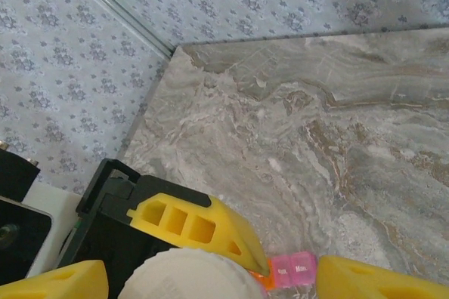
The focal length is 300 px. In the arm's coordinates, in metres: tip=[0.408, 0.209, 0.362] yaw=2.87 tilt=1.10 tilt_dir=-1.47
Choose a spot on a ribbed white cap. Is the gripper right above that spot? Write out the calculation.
Ribbed white cap: pixel (187, 295)
Where the gripper would land: (211, 272)
Error right in the image ≈ 0.001 m
Error up in the image ≈ -0.007 m
Image right, in the arm's axes = (cos(yaw), sin(yaw)) = (cos(2.87), sin(2.87)) = (-0.963, 0.268)
Image up, in the arm's axes = (-sin(yaw), cos(yaw)) = (-0.268, -0.963)
Move = error right · image right + error up · image up = 0.001 · (-0.963, 0.268) + (-0.007) · (-0.268, -0.963) = (0.001, 0.007) m
Target = tip + move = (0.408, 0.209) + (0.001, 0.007) = (0.409, 0.216) m
Length of the move = √(0.001² + 0.007²) = 0.007 m
Lined up (within 0.02 m)? 0.007 < 0.02, so yes
